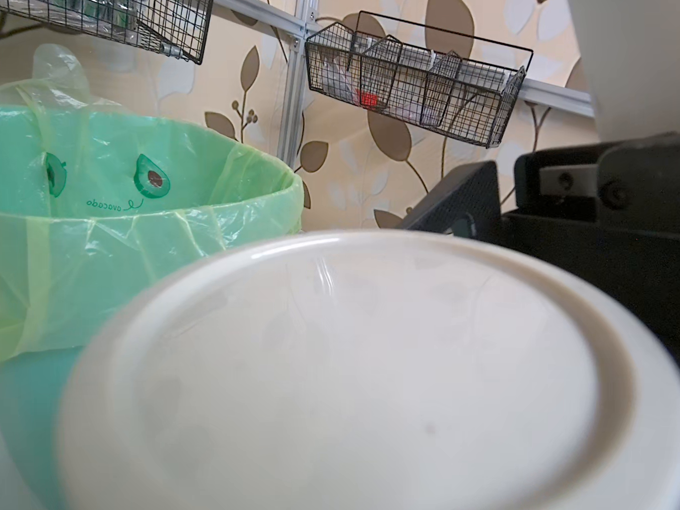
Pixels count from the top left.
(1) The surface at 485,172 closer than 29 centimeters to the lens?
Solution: Yep
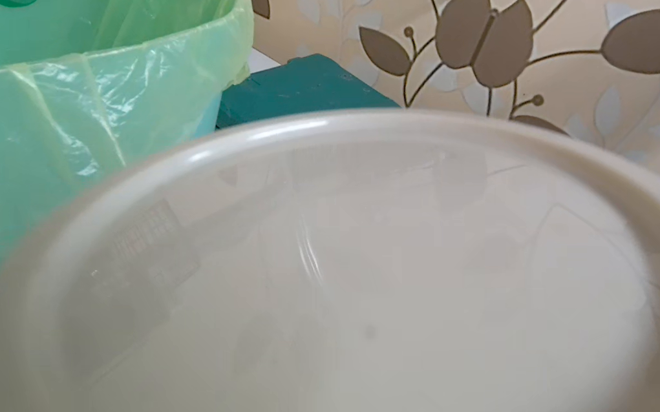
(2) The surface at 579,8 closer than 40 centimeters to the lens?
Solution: Nope
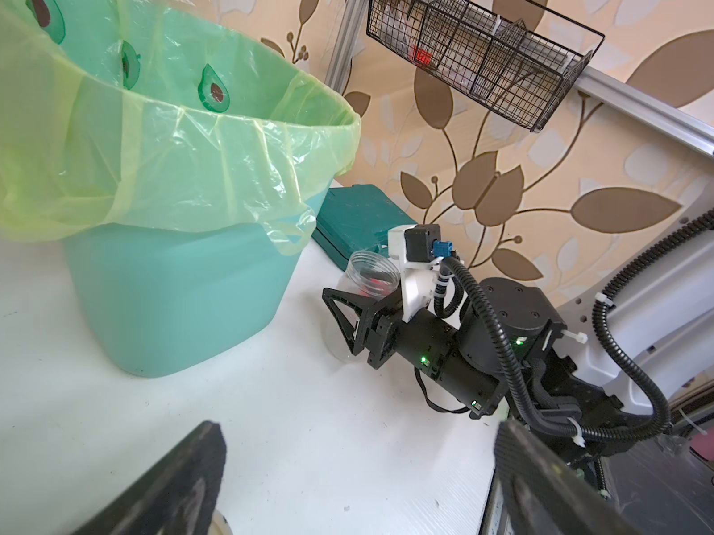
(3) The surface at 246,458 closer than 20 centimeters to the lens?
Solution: Nope
